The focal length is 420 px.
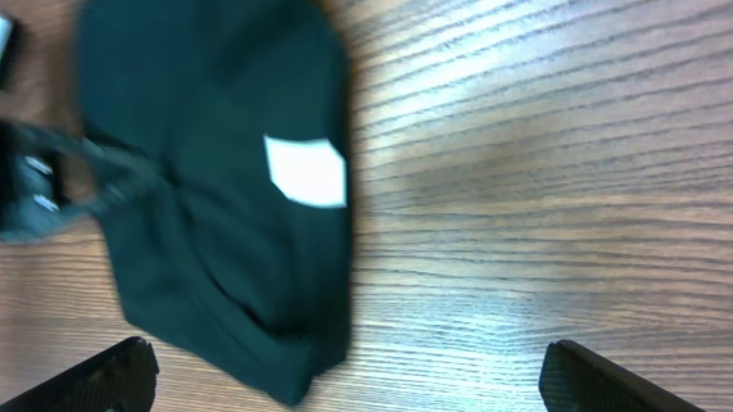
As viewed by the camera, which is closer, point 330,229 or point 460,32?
point 460,32

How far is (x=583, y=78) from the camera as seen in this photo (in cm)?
20.0

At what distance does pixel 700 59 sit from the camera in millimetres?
187

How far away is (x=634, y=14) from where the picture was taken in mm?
189

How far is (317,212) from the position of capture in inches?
9.80

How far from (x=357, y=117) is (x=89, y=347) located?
0.310 metres

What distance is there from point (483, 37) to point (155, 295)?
28.0cm

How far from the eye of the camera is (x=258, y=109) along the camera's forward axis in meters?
0.246

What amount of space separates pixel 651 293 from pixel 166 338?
31.9 cm

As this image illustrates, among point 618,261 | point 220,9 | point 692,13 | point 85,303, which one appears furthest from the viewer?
point 85,303

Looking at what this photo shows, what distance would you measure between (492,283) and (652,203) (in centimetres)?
8.6

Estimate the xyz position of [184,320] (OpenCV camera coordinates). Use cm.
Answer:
(-13.6, 8.5, 30.3)

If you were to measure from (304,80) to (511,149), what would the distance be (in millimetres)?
117

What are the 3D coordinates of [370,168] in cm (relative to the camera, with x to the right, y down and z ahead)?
(0.2, -2.1, 23.9)

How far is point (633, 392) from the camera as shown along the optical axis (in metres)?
0.069

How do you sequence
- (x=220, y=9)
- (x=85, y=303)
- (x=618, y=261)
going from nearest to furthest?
1. (x=618, y=261)
2. (x=220, y=9)
3. (x=85, y=303)

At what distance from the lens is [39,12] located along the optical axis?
277mm

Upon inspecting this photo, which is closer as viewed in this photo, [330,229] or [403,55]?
[403,55]

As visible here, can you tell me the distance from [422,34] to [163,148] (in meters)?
0.181

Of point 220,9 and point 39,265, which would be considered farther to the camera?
point 39,265

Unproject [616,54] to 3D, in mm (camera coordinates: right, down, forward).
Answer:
(114, -69, 194)

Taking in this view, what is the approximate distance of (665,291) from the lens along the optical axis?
212 mm

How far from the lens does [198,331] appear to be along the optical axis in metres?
0.301
